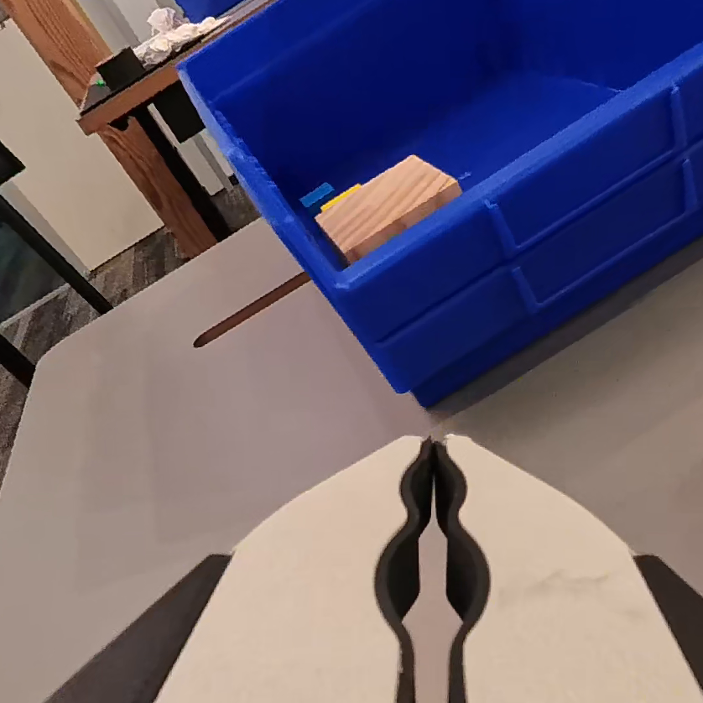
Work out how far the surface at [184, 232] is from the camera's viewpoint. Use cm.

279.2 cm.

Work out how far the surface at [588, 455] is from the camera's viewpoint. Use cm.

23.4 cm.

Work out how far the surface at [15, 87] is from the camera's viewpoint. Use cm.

378.9 cm.

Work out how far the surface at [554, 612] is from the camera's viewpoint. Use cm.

7.7 cm.

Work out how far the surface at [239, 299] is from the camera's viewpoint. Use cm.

51.4 cm.

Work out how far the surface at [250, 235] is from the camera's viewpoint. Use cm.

62.0 cm.

